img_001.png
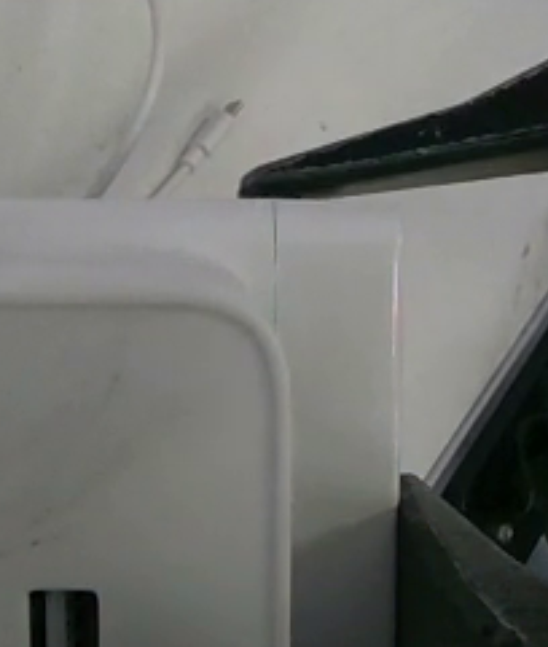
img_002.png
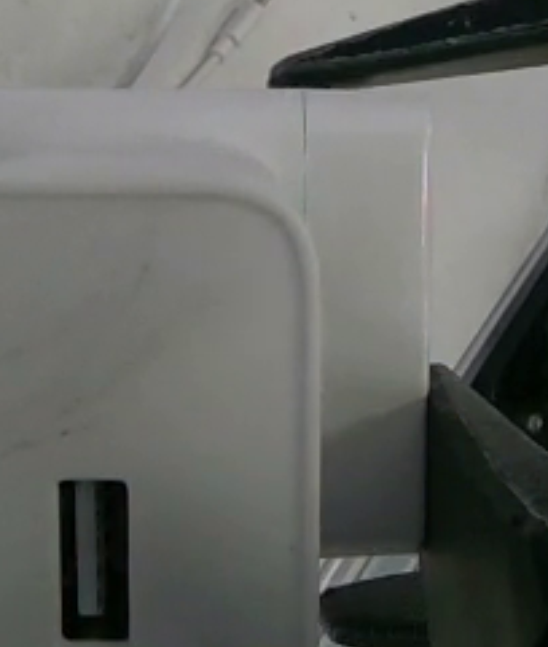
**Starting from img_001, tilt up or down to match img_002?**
Down

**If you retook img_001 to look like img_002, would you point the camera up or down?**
Down

